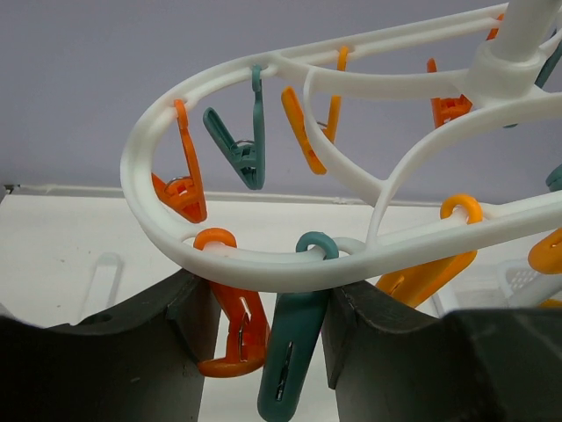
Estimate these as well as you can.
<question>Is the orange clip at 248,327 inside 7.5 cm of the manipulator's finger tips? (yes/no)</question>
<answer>yes</answer>
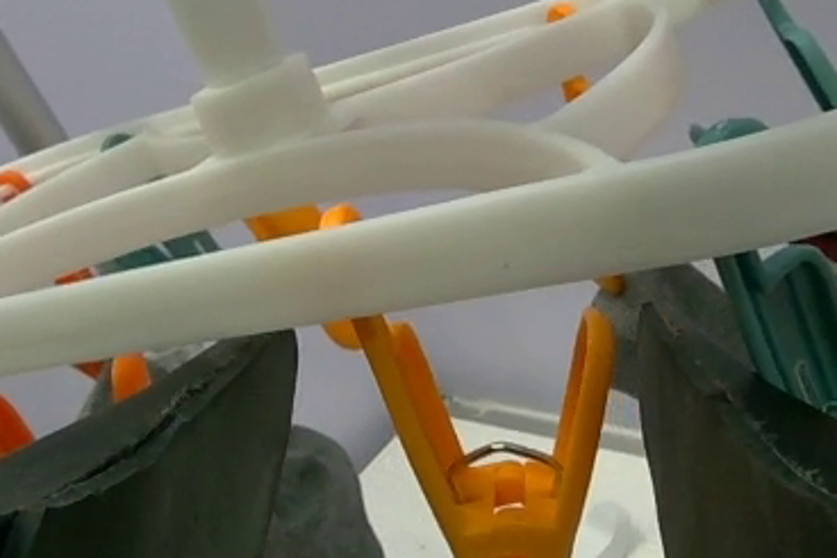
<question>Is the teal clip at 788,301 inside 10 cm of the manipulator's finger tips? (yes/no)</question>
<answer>yes</answer>
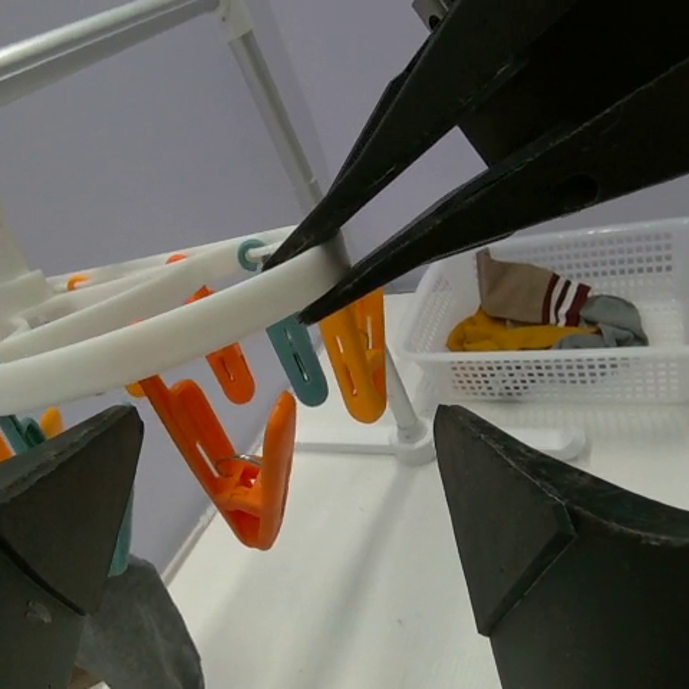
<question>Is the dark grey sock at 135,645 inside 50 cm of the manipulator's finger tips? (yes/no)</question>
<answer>yes</answer>
